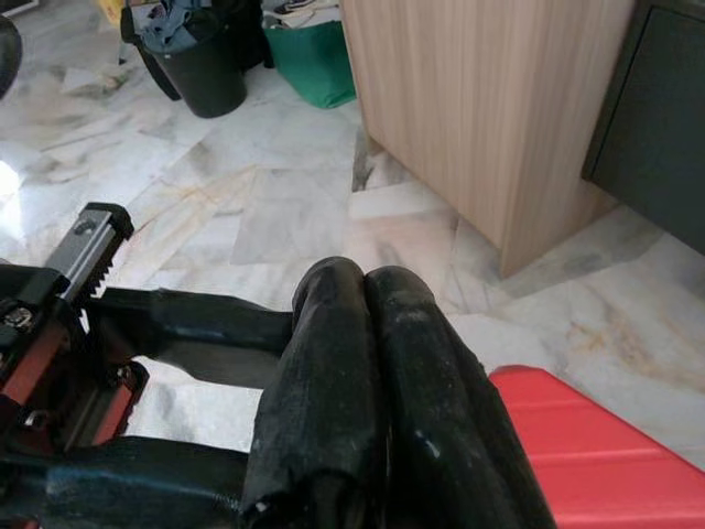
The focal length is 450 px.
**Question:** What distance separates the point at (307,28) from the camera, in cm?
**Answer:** 134cm

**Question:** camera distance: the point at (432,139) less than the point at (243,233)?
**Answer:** yep

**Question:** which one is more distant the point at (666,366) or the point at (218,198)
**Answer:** the point at (218,198)

